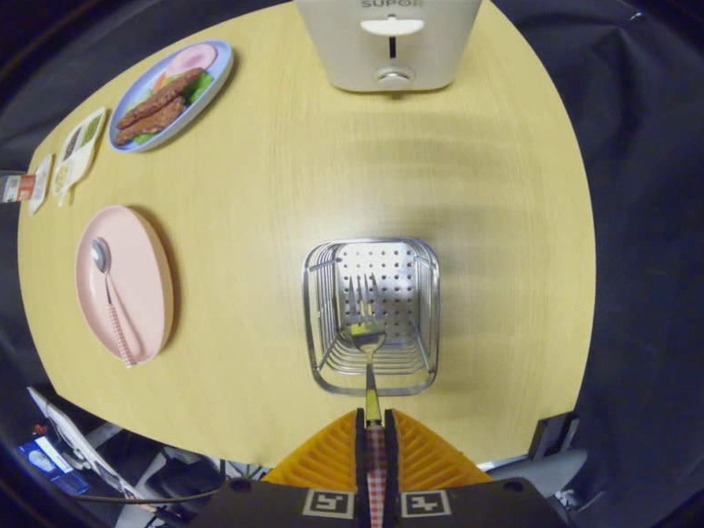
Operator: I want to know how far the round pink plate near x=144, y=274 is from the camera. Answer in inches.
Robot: 11 in
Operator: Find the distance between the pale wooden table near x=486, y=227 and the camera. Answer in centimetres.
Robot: 25 cm
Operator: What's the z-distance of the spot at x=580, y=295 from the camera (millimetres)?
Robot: 243 mm
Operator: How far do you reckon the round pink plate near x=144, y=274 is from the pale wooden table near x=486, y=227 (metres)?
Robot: 0.38 m
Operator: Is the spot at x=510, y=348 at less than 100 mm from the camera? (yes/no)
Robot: No
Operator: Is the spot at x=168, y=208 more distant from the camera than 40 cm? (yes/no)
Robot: No
